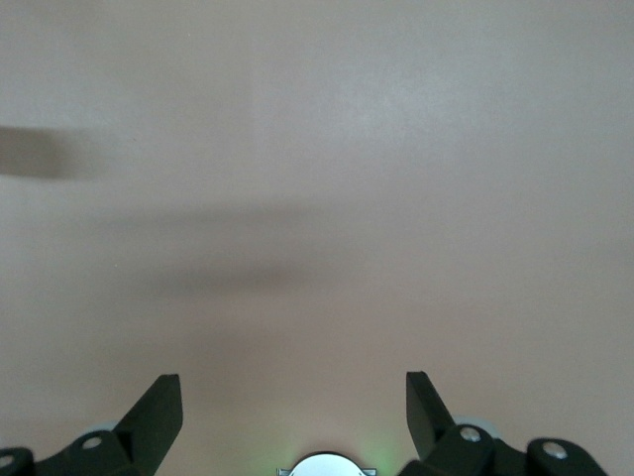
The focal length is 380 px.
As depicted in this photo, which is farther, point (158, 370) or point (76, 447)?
point (158, 370)

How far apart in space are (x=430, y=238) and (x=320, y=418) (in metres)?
0.382

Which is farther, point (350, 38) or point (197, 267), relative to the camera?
point (197, 267)

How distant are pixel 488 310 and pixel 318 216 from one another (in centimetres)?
32.7

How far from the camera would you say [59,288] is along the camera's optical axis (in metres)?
0.650

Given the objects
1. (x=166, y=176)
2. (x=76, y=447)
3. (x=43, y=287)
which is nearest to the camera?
(x=76, y=447)

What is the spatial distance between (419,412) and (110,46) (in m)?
0.650

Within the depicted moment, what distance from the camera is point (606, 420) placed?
0.682 metres

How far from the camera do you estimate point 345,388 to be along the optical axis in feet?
2.236

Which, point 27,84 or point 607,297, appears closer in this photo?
point 27,84

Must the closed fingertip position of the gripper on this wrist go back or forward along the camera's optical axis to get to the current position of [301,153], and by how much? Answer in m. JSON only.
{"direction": "forward", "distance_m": 0.426}

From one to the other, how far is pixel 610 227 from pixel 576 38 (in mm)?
292

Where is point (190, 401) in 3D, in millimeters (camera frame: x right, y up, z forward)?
(-234, -294, 695)

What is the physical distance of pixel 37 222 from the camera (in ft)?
2.048

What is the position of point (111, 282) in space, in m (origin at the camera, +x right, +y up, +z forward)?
(-0.352, -0.072, 0.646)

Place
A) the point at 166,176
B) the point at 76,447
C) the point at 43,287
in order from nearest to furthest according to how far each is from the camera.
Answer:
the point at 76,447 < the point at 166,176 < the point at 43,287

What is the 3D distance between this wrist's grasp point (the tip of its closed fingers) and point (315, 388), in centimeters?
55.8

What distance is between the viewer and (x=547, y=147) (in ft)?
1.897

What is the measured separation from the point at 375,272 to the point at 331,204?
0.438ft

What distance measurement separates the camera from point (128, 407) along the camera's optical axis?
2.297 ft

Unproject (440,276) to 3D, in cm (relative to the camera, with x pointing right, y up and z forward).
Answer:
(19.9, -6.0, 62.9)

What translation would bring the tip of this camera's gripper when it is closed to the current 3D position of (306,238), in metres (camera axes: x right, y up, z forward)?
(-0.009, 0.062, 0.457)

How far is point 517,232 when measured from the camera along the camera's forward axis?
609 mm

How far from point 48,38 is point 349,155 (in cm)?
47.7

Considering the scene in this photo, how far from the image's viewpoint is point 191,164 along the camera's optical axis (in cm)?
59.7

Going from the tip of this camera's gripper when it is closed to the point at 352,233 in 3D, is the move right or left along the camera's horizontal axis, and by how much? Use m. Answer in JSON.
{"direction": "right", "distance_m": 0.064}

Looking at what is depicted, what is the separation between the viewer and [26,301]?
65.7 cm
